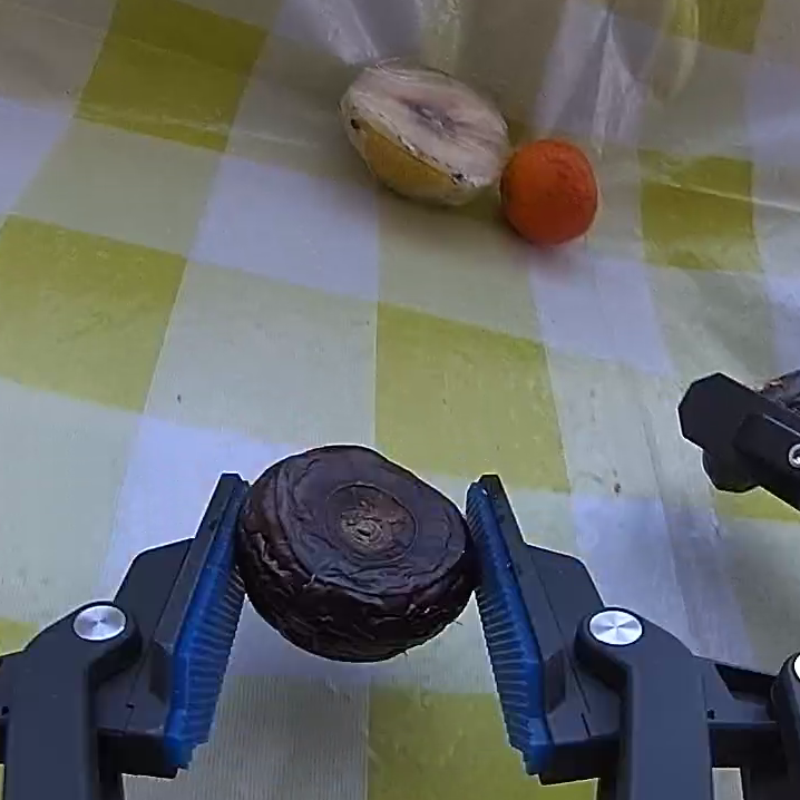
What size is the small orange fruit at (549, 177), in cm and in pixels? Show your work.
Physical size ≈ 4.0 cm
Endpoints: (549, 138), (549, 247)
Apparent size = 247 − 138 = 109 px
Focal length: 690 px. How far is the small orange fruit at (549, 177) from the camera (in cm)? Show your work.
Distance = focal length × physical size ÷ apparent size = 690 × 4.0 ÷ 109 = 25.3 cm
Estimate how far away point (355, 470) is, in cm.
11.2
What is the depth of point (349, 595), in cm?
9.3
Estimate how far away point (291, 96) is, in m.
0.25
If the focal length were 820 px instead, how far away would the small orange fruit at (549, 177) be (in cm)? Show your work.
Distance = focal length × physical size ÷ apparent size = 820 × 4.0 ÷ 109 = 30.1 cm
